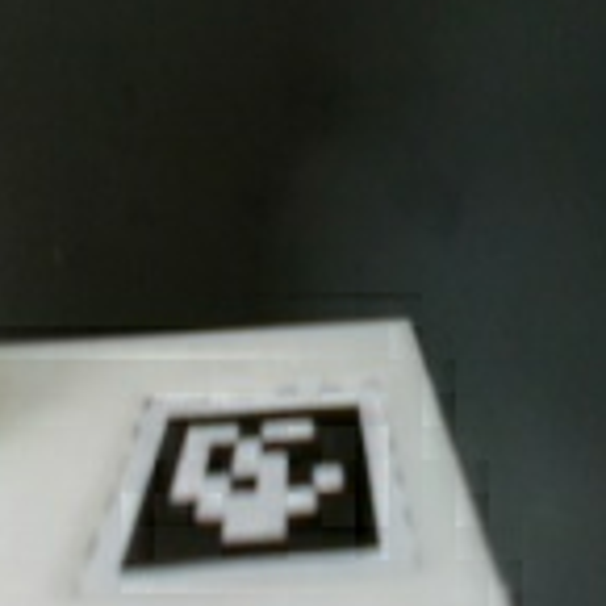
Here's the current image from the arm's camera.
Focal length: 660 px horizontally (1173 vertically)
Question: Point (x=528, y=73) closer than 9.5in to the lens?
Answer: Yes.

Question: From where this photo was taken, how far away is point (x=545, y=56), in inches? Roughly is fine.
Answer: About 5in.

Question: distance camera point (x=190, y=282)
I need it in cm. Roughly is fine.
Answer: About 13cm.

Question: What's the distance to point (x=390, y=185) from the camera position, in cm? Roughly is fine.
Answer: About 13cm.

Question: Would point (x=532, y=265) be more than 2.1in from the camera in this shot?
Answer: Yes.

